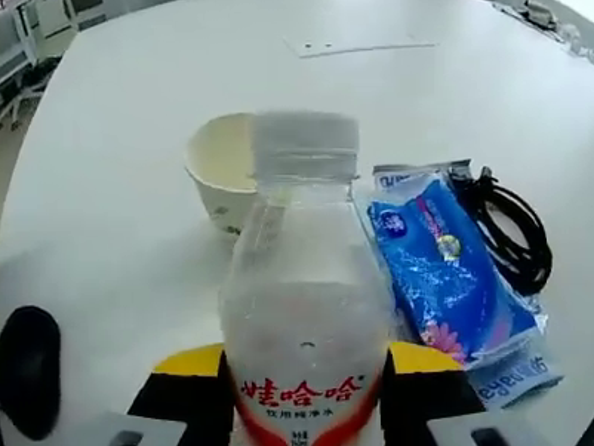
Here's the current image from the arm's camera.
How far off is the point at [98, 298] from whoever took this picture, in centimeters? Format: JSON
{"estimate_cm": 19.8}

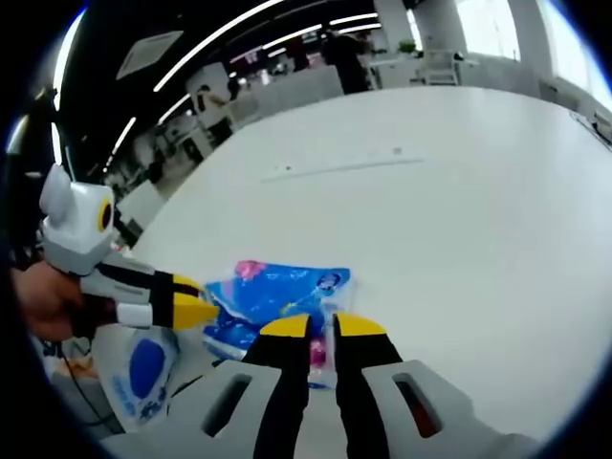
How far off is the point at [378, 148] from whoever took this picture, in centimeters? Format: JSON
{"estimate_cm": 31.6}

